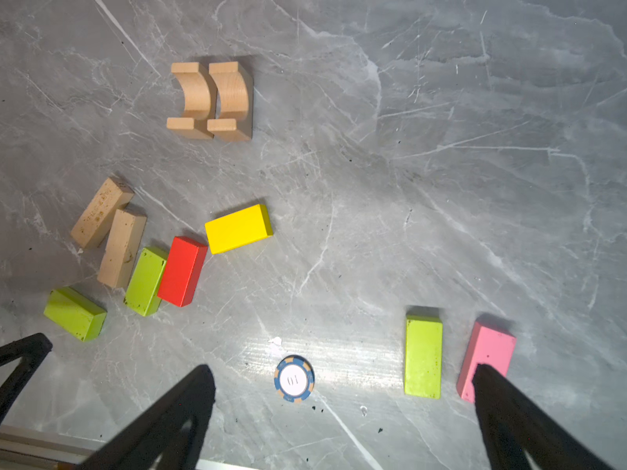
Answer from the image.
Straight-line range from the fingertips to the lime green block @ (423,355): 15.6 centimeters.
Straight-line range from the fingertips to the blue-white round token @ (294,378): 18.7 centimeters.
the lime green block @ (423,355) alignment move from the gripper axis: 7.0 centimeters to the right, then 10.4 centimeters down.
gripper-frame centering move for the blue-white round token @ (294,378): 4.4 centimeters to the left, then 14.8 centimeters down.
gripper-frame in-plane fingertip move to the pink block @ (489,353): 12.2 centimeters to the right, then 9.6 centimeters down.
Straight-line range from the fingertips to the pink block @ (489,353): 17.8 centimeters.
